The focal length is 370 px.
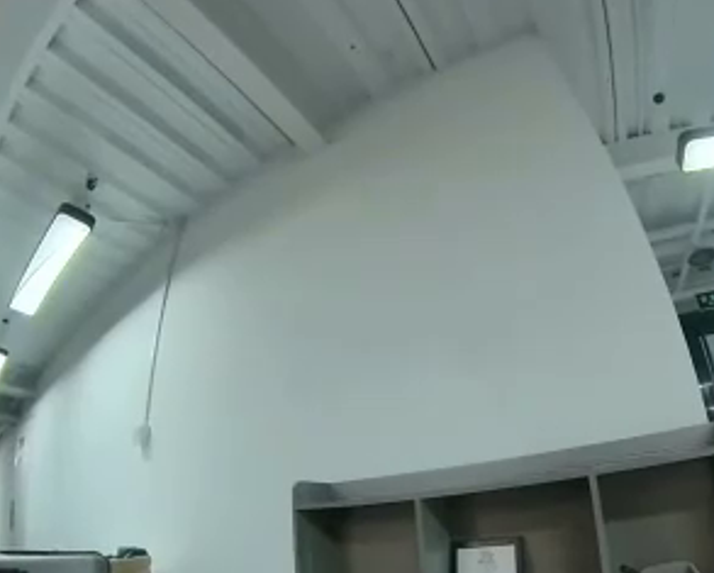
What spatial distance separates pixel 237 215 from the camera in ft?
5.802

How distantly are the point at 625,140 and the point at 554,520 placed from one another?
1939 millimetres

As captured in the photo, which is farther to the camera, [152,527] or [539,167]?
[152,527]

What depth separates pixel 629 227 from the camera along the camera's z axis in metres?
0.720

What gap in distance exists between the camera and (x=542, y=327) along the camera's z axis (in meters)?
0.718

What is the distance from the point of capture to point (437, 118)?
129.4 cm

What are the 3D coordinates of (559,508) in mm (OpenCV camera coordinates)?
(360, 384, 505)

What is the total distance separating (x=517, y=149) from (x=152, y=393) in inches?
66.72

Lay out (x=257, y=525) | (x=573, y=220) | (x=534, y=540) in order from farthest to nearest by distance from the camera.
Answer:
(x=257, y=525)
(x=573, y=220)
(x=534, y=540)

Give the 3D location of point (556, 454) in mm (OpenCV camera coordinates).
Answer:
(363, 292, 552)

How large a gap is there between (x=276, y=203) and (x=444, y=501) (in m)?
1.339

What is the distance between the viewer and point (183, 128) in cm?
172.2

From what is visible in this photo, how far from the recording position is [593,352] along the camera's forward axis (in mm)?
630

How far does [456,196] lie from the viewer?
1.049 metres

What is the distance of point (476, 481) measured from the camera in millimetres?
609

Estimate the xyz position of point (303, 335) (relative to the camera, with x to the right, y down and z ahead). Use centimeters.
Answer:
(-16.3, 14.2, 112.4)

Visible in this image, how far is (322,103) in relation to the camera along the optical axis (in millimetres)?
1653

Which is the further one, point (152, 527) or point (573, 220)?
point (152, 527)

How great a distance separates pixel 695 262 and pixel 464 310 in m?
2.537

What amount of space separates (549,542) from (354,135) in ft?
4.998

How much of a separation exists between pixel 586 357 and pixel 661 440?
22.3 cm

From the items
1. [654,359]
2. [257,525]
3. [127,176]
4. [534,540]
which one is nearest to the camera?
[534,540]
